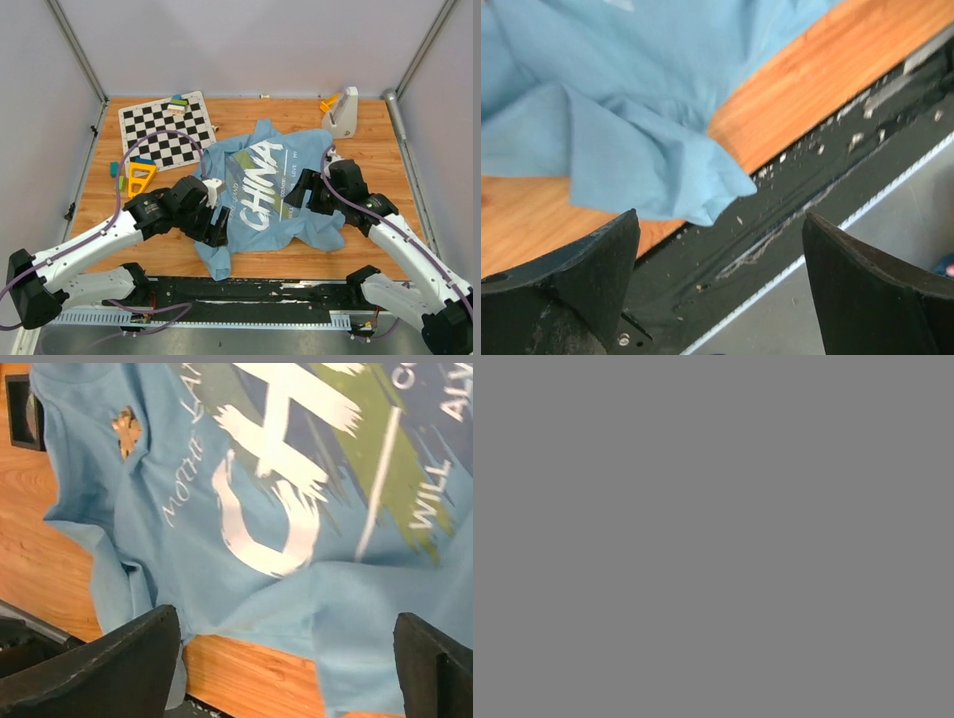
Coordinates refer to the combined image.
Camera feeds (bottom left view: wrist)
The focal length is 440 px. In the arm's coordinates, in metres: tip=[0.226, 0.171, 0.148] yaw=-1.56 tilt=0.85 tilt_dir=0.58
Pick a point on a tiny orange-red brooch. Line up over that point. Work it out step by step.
Tiny orange-red brooch: pixel (124, 430)
Going straight down, the gripper lands at: (412, 556)
Offset right in the picture: about -0.252 m
Offset up in the picture: about 0.087 m
Picture right, in the arm's axes = (cos(yaw), sin(yaw)) = (cos(-1.56), sin(-1.56)) = (0.011, -1.000)
Picture up, in the arm's axes = (-sin(yaw), cos(yaw)) = (1.000, 0.011)
Move = offset right * picture right + offset up * picture up = -0.252 * (0.011, -1.000) + 0.087 * (1.000, 0.011) = (0.084, 0.253) m
Goal = tip + move = (0.226, 0.171) + (0.084, 0.253) = (0.310, 0.424) m
Length of the move = sqrt(0.084^2 + 0.253^2) = 0.267 m
Lined up before the move (within 0.02 m)? 0.267 >= 0.02, so no
